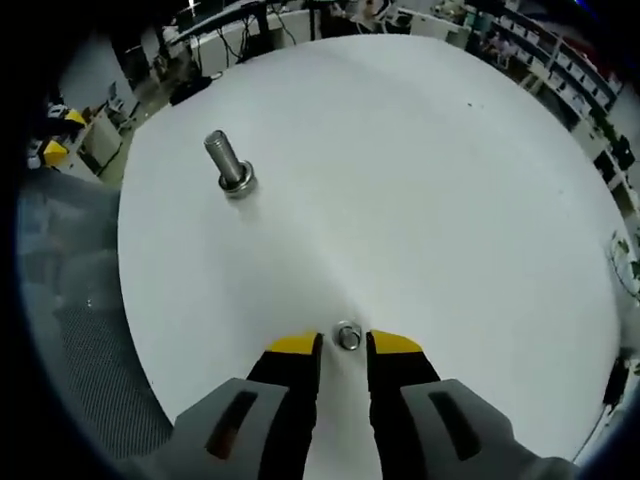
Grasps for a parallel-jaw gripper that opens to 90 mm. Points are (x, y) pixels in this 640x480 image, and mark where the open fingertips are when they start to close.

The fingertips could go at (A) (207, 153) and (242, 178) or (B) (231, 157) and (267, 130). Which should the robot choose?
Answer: A

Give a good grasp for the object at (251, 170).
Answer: [[201, 177], [252, 146]]

